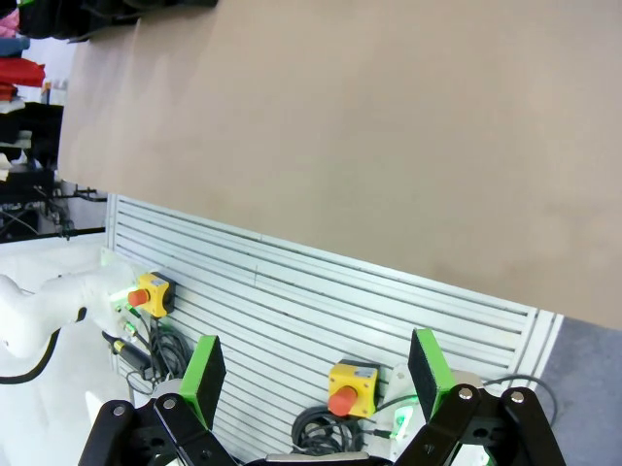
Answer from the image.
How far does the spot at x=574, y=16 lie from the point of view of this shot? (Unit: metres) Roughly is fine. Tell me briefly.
The spot at x=574, y=16 has a depth from the camera of 0.26m.

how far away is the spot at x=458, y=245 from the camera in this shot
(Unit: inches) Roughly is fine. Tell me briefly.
The spot at x=458, y=245 lies at roughly 14in from the camera.

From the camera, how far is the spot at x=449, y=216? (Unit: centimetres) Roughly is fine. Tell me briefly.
Measured from the camera, the spot at x=449, y=216 is 37cm away.

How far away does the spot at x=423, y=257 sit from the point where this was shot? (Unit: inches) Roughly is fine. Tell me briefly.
In this image, the depth of the spot at x=423, y=257 is roughly 15in.

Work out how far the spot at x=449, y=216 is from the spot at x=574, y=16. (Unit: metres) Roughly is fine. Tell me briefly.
Taking depth into account, the spot at x=449, y=216 and the spot at x=574, y=16 are 0.30m apart.

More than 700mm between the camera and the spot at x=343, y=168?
No

